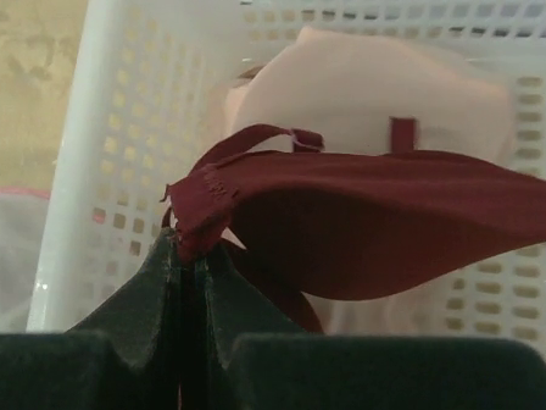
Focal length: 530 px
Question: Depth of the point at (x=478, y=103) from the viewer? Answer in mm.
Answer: roughly 262 mm

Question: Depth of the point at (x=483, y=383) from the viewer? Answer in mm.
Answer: roughly 35 mm

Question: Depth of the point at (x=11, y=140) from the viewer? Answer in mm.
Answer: roughly 331 mm

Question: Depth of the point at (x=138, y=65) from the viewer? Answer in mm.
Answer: roughly 233 mm

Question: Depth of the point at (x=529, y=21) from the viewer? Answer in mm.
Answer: roughly 270 mm

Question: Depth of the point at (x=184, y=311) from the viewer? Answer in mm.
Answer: roughly 93 mm

